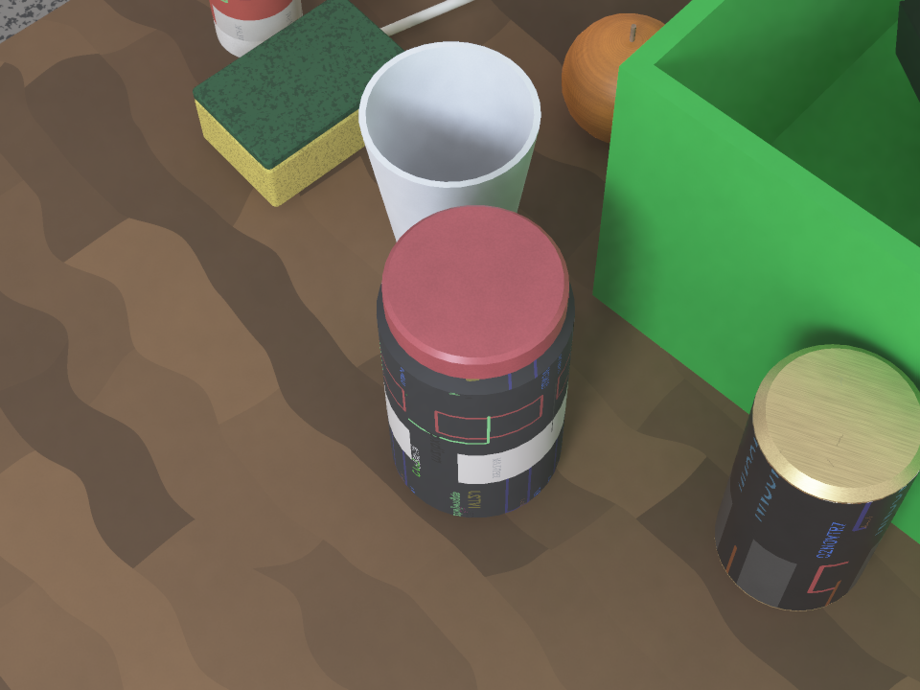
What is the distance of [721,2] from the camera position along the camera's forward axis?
636 mm

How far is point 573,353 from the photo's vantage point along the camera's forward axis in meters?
0.75

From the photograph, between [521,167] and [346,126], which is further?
[346,126]

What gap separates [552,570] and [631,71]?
220mm

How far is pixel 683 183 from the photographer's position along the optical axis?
2.116 ft

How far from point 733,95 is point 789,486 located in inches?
8.01

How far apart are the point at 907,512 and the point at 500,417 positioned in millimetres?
194

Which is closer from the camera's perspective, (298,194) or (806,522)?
(806,522)

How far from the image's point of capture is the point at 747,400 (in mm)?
730

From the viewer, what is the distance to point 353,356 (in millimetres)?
755

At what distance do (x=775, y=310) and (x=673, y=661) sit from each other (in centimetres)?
15.4

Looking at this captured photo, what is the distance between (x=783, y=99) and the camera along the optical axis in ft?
2.55

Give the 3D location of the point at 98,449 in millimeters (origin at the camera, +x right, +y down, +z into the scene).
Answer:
(-164, 47, 733)

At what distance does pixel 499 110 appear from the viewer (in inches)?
29.24

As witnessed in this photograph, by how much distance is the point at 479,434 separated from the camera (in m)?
0.64

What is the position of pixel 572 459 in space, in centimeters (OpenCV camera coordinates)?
(5.1, 5.1, 72.8)

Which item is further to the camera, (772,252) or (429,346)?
(772,252)
